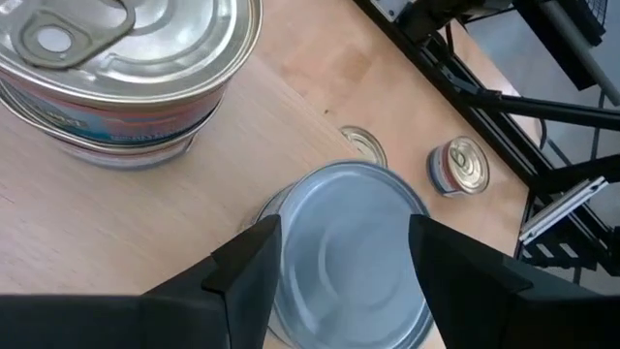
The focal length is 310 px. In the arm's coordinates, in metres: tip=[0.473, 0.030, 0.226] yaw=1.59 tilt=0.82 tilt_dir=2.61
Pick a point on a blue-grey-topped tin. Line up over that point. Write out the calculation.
Blue-grey-topped tin: at (349, 253)
Going straight down, the gripper lands at: (320, 237)
Offset right in the image ≈ 0.013 m
Offset up in the image ≈ -0.006 m
Image right, in the arm's axes = (cos(yaw), sin(yaw)) = (cos(1.59), sin(1.59)) = (-0.019, 1.000)
Image up, in the arm's axes = (-sin(yaw), cos(yaw)) = (-1.000, -0.019)
Move = offset right × image right + offset up × image up = 0.013 × (-0.019, 1.000) + (-0.006) × (-1.000, -0.019) = (0.006, 0.013) m
Goal = tip + move = (0.473, 0.030) + (0.006, 0.013) = (0.479, 0.043) m
Length of the move = √(0.006² + 0.013²) = 0.014 m
Lined up to begin with (within 0.02 m)? 0.014 < 0.02, so yes
